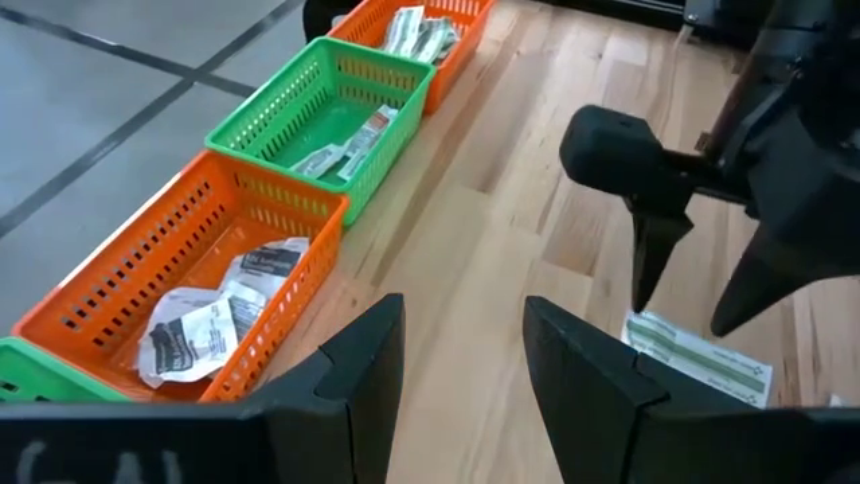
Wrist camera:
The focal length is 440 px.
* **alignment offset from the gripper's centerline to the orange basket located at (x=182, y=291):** left 17.3cm and down 6.8cm
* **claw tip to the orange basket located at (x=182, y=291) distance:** 24.3cm
